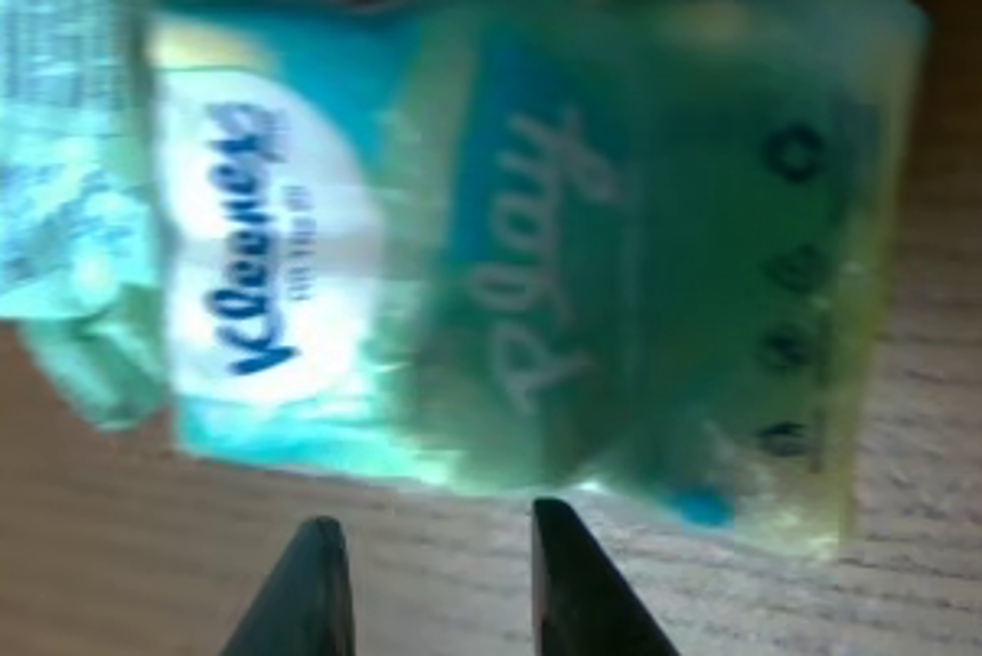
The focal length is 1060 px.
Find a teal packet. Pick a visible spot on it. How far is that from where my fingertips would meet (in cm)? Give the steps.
Where the fingertips would meet: at (409, 606), depth ≈ 9.5 cm
Teal packet: at (526, 190), depth ≈ 9.7 cm
Ahead = object depth - fingertip depth = 9.7 - 9.5 = 0.2 cm
Right of the fingertips ≈ 1.1 cm
Down from the fingertips ≈ -3.7 cm
Straight-line distance = sqrt(ahead^2 + right^2 + down^2) = sqrt(0.2^2 + 1.1^2 + (-3.7)^2) = 3.9 cm
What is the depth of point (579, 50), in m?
0.095
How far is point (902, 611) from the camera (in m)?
0.129
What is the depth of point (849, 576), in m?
0.130
